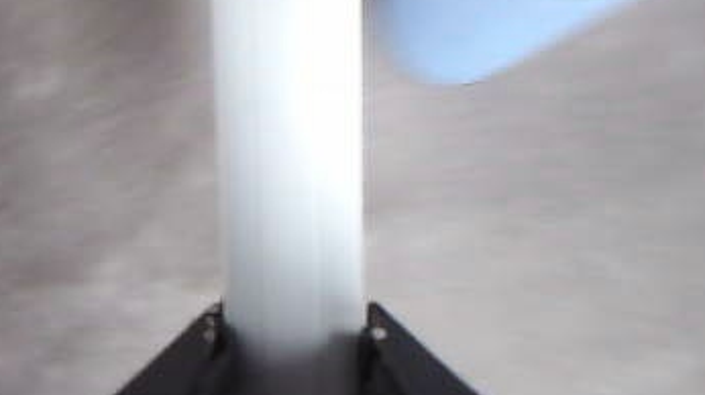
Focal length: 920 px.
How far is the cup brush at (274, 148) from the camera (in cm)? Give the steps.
Physical span ≈ 1.8 cm
Opposite edges: (219, 150), (362, 146)
Span in pixels = √((362 − 219)² + (150 − 146)²) = 143 px
Distance = focal length × physical span ÷ span in pixels = 920 × 1.8 ÷ 143 = 11.6 cm
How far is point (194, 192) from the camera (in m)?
0.319
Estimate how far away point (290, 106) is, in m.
0.111
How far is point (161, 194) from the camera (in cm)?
31.7
